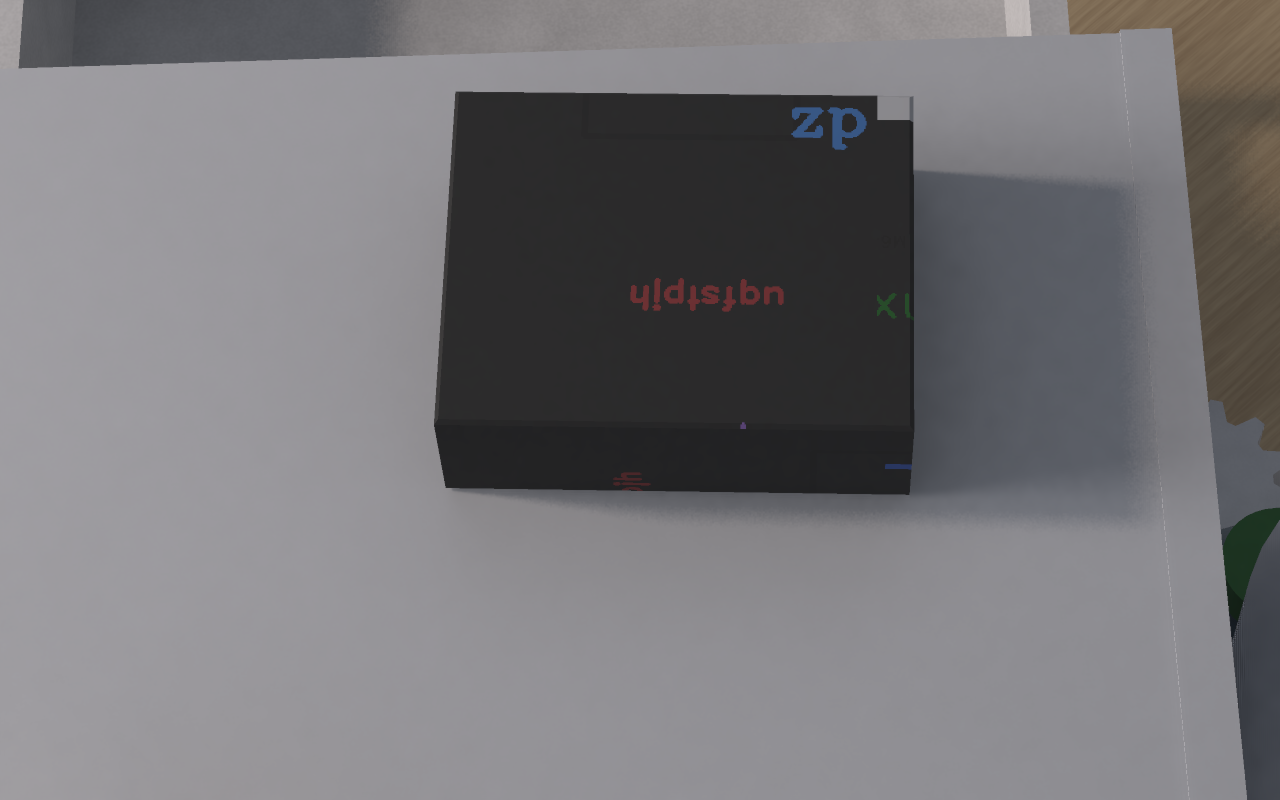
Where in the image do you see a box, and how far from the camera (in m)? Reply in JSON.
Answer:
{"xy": [678, 293], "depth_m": 0.680}

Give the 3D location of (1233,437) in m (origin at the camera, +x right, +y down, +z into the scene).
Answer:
(0.169, 0.011, 1.044)

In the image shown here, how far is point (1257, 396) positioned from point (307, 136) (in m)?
0.43

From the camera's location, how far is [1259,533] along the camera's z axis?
934 millimetres

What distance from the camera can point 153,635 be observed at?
68.3 cm

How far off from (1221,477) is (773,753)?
1.306 ft

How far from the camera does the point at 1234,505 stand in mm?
1034

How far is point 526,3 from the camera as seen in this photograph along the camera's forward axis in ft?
2.75

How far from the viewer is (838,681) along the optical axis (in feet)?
2.21

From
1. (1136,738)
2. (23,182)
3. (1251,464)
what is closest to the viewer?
(1136,738)

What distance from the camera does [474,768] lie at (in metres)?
0.67

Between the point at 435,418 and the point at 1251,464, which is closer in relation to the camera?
the point at 435,418

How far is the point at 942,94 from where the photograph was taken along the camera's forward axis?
73.1 cm

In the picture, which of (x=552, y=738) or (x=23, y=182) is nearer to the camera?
(x=552, y=738)

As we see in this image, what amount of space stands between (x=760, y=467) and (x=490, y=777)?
76mm

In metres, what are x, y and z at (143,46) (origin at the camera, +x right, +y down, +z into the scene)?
(-0.114, -0.081, 0.836)

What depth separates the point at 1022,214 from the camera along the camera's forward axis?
718mm

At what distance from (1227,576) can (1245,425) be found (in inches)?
4.89
